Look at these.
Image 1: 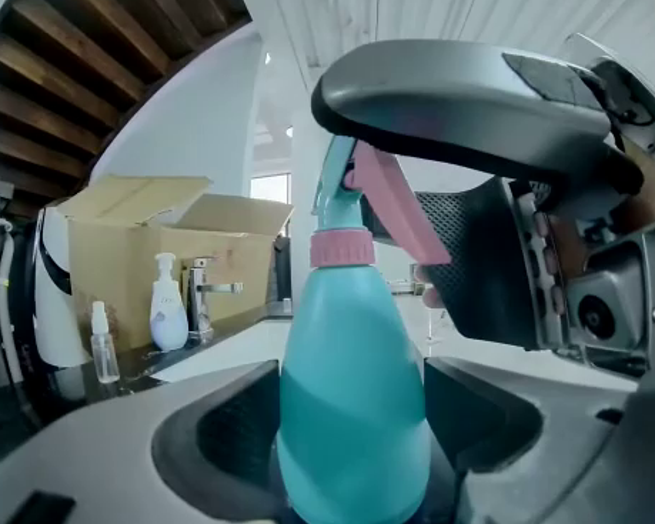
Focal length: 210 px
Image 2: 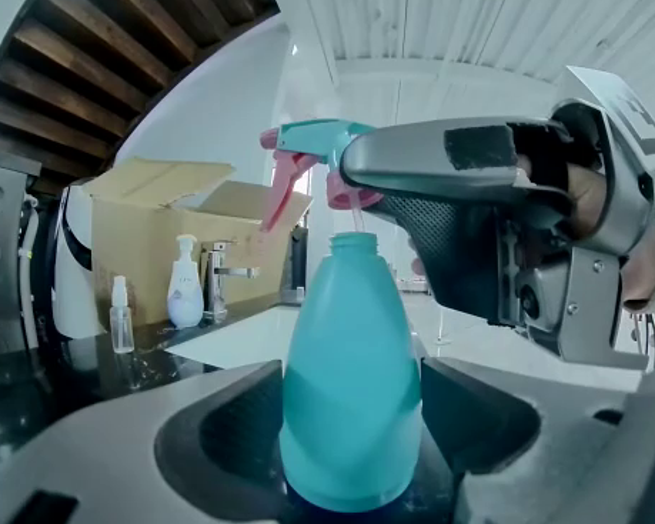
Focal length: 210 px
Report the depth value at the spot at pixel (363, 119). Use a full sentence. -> The estimated depth of the spot at pixel (363, 119) from the camera is 97.5 inches.
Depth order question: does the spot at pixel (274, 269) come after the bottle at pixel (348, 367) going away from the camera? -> Yes.
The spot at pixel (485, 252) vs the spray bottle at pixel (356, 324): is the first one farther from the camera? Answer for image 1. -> Yes.
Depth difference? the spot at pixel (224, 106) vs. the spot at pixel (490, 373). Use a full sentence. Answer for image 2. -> The range offset of the spot at pixel (224, 106) beyond the spot at pixel (490, 373) is 44.6 inches.
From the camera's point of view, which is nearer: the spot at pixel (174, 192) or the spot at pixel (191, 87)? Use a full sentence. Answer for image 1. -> Between the spot at pixel (174, 192) and the spot at pixel (191, 87), the one more in the foreground is the spot at pixel (174, 192).
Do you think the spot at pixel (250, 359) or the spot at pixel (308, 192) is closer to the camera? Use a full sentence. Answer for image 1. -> Between the spot at pixel (308, 192) and the spot at pixel (250, 359), the nearer to the camera turns out to be the spot at pixel (250, 359).
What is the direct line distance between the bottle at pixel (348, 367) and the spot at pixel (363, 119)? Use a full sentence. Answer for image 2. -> Between the bottle at pixel (348, 367) and the spot at pixel (363, 119), the distance is 122.0 inches.
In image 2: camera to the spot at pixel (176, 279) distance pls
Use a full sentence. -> The spot at pixel (176, 279) lies at roughly 14.1 inches from the camera.
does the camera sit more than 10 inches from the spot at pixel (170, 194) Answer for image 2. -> Yes.
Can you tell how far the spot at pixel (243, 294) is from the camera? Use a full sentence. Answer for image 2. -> Along the camera's viewing axis, the spot at pixel (243, 294) is 26.4 inches out.
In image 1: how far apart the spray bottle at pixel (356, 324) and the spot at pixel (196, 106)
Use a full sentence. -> As the crow flies, the spray bottle at pixel (356, 324) to the spot at pixel (196, 106) is 70.6 inches.
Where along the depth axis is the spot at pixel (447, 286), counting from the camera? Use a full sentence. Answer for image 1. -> In camera coordinates, the spot at pixel (447, 286) has a depth of 4.2 inches.
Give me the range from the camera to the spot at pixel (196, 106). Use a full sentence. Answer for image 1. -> Looking through the camera, the spot at pixel (196, 106) is about 46.0 inches away.
